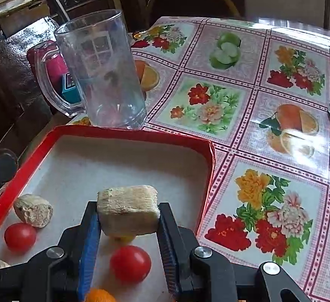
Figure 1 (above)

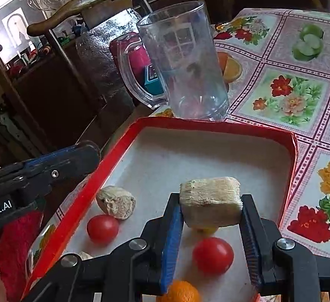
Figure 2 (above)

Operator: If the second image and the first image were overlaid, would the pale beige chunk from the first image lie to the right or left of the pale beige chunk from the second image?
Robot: Left
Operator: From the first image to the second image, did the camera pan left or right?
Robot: Left
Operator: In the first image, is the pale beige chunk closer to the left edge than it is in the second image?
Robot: Yes
